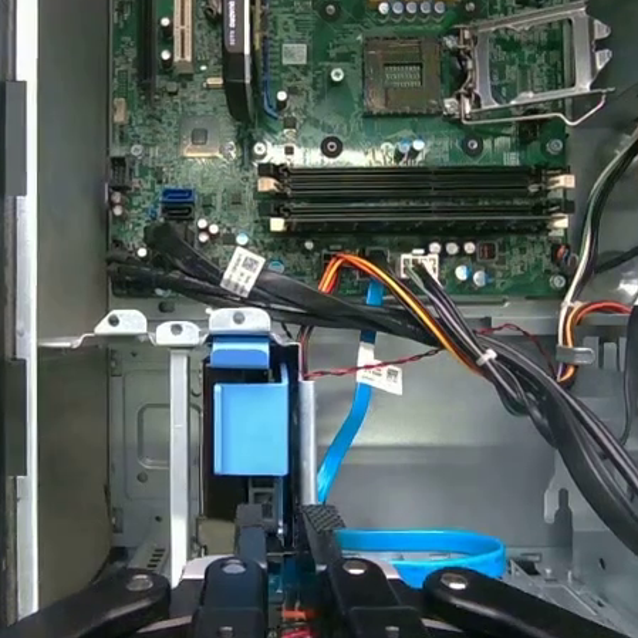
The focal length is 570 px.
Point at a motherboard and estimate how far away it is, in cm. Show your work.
Pixel: (289, 127)
Edge pixels: (112, 132), (566, 132)
Size in pixels = 566 - 112 = 454 px
Actual size ~ 24.5 cm
Distance = focal length * actual size / size in pixels = 570 * 24.5 / 454 = 30.8 cm
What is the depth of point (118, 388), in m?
0.32
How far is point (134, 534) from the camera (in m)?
0.32
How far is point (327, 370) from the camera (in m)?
0.32
